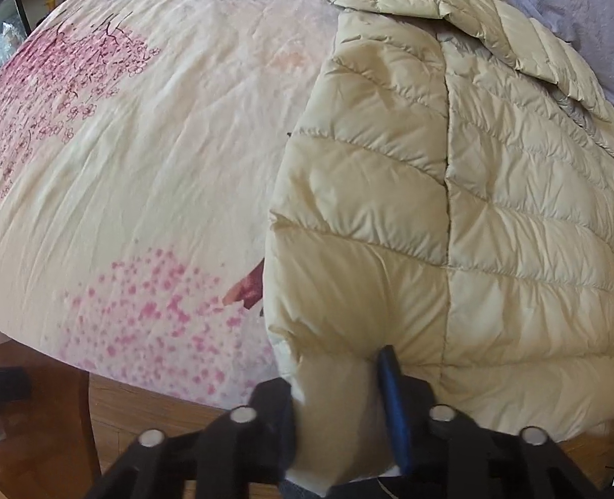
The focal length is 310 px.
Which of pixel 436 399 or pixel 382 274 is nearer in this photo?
pixel 436 399

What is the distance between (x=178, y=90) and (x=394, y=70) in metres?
0.124

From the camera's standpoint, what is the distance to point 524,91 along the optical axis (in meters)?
0.175

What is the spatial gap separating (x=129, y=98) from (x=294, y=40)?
11.4cm

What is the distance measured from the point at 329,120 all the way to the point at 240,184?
51mm

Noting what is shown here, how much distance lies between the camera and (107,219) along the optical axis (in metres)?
0.127

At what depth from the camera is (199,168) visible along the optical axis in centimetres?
14.2

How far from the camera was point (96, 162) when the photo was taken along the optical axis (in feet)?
0.440

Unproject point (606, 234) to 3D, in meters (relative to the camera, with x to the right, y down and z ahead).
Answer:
(0.221, -0.020, 0.152)

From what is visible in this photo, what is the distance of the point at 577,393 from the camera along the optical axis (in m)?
0.101

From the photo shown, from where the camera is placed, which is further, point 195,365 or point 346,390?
point 195,365

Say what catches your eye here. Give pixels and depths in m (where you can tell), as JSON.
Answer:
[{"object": "lilac blanket", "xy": [612, 27]}, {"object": "cream quilted puffer jacket", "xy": [486, 214], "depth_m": 0.142}, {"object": "cream sheet", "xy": [143, 163], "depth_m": 0.138}]

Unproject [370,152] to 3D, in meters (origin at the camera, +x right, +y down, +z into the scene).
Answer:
(0.028, -0.045, 0.136)

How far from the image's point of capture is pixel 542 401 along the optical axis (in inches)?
3.99

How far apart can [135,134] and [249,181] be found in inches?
2.87

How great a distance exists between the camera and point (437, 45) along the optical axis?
0.576 ft

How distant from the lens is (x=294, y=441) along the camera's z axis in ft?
0.266

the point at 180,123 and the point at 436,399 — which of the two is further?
the point at 180,123
